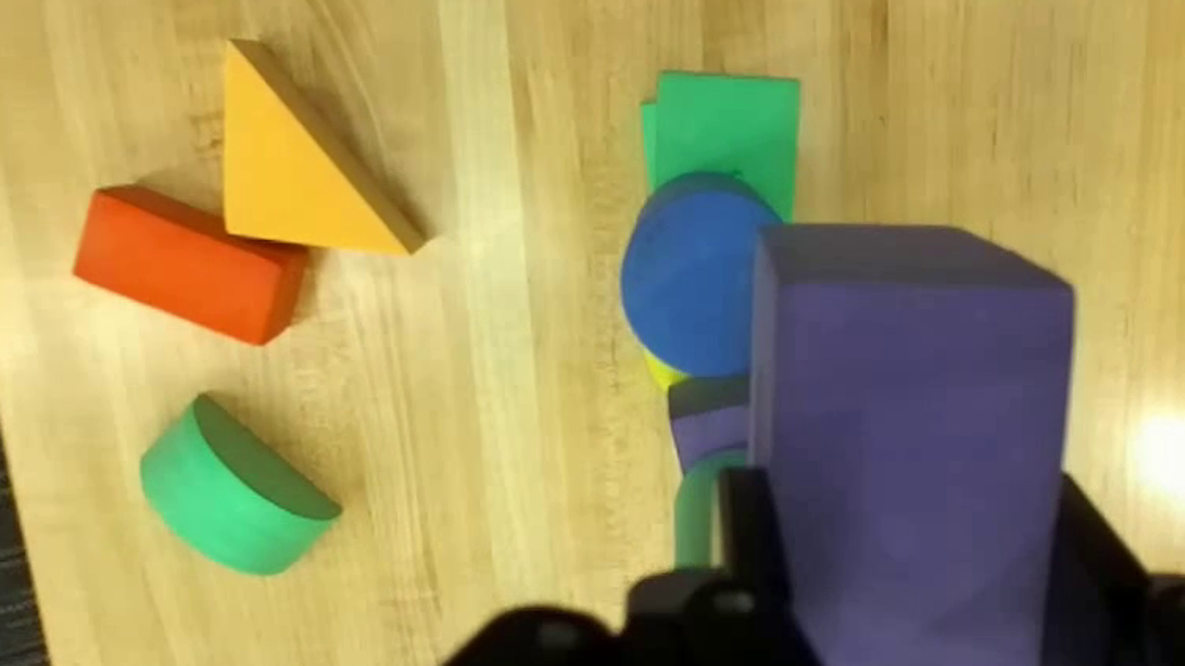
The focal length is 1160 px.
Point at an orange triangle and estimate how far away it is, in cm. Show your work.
Pixel: (302, 171)
Edge pixels: (227, 230), (337, 133)
Size in pixels = √((337 - 227)² + (230 - 133)²) = 147 px
Real size ≈ 5.7 cm
Distance = focal length · real size / size in pixels = 1160 · 5.7 / 147 = 45.0 cm
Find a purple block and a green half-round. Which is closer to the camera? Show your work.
Purple block: at (906, 406), depth ≈ 15.2 cm
Green half-round: at (229, 494), depth ≈ 47.7 cm
Depths: 15.2 < 47.7
Closer: purple block
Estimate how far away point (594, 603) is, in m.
0.544
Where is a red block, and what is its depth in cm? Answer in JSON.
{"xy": [186, 265], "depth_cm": 45.2}
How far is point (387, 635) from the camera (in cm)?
54.2
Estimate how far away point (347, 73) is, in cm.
47.5
